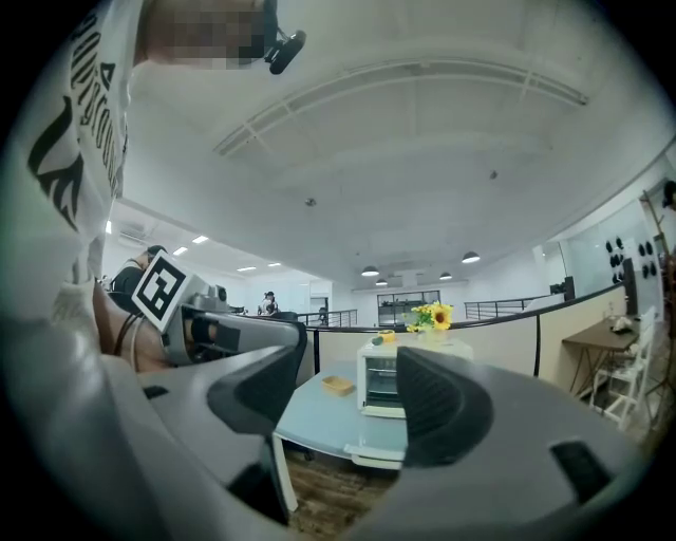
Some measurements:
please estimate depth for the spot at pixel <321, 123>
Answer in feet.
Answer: 5.9 feet
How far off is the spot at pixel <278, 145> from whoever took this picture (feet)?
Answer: 6.7 feet
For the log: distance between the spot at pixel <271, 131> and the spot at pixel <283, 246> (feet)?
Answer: 7.4 feet
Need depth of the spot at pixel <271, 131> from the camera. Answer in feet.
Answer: 5.9 feet
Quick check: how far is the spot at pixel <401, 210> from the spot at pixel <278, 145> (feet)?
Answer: 9.7 feet
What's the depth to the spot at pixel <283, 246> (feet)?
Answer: 11.3 feet
